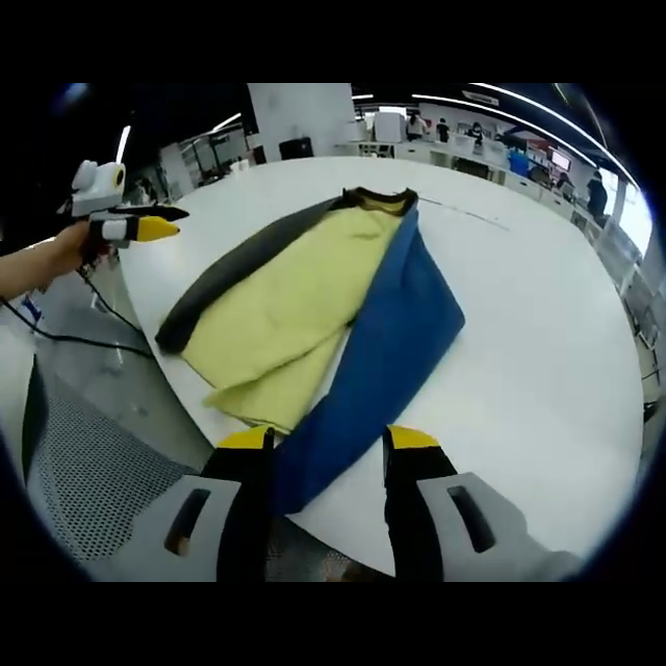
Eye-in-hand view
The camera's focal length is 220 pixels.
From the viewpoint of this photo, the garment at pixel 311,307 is 22.7 cm away.
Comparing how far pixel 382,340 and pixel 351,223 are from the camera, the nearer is pixel 382,340.
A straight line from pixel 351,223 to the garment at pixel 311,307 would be 19.6 cm long.
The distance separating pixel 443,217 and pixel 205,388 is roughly 46.7 cm.
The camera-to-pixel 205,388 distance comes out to 18.6 cm.
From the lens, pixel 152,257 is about 45.9 cm away.
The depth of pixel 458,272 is 23.9 cm.
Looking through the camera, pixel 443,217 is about 34.1 cm away.
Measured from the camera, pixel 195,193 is 107.1 cm away.
